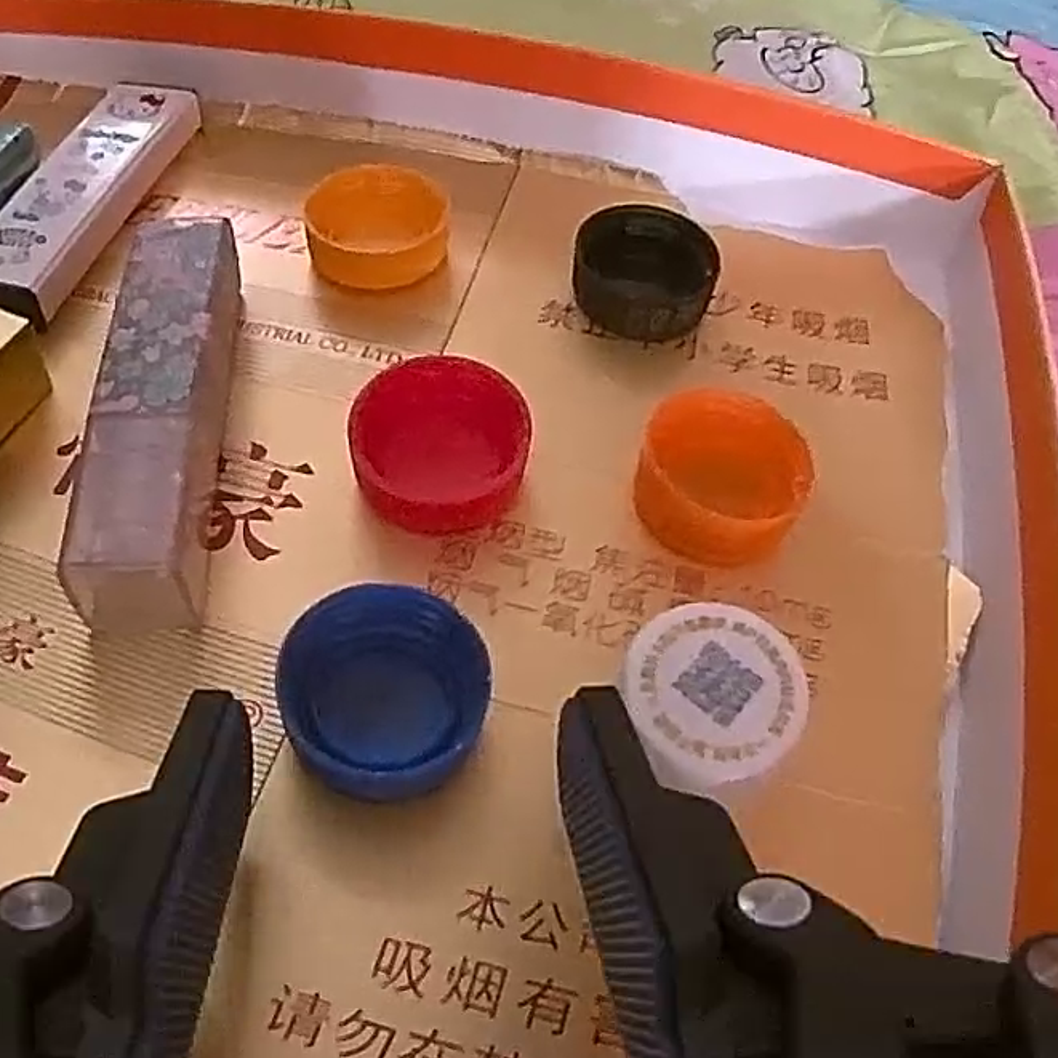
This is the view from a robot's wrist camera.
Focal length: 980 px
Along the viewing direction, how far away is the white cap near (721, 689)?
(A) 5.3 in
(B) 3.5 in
A

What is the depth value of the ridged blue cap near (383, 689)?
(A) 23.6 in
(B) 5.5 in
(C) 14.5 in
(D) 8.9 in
B

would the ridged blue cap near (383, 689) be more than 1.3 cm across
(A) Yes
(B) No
A

